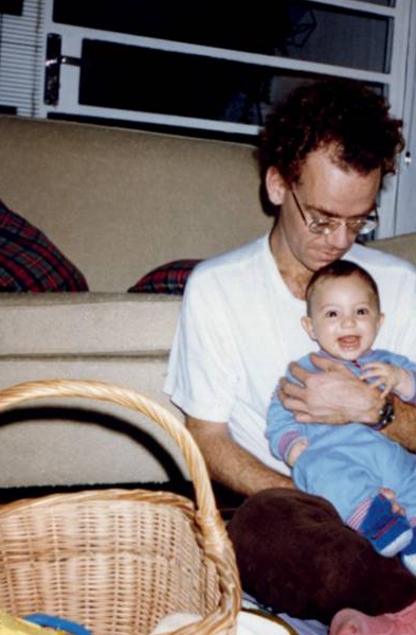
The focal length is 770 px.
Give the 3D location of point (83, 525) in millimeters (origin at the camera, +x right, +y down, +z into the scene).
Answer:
(-158, 262, 963)

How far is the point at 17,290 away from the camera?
6.24 feet

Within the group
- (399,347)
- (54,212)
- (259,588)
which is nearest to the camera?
(259,588)

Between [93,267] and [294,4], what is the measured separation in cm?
206

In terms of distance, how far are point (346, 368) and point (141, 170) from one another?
1.27 metres

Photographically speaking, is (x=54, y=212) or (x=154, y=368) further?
(x=54, y=212)

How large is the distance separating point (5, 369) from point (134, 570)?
81 cm

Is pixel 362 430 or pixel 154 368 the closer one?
pixel 362 430

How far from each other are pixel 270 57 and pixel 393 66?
61 cm

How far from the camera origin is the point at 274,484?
1396mm

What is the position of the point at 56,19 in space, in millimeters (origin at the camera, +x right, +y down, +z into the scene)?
(-598, -1175, 3182)

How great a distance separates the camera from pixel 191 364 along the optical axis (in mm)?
1521

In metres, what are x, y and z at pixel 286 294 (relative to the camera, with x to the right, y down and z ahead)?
(0.16, -0.05, 1.53)

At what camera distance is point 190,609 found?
0.94 meters

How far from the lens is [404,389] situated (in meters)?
1.48

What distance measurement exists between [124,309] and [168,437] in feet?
1.08

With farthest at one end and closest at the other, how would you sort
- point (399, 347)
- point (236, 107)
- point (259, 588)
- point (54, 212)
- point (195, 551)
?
point (236, 107) → point (54, 212) → point (399, 347) → point (259, 588) → point (195, 551)

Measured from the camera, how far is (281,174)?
1.51 meters

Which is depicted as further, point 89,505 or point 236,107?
point 236,107

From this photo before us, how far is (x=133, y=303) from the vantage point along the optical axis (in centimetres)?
178

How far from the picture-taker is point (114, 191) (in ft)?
7.92

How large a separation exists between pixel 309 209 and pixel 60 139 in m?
1.18

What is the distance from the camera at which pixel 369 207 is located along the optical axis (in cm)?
143
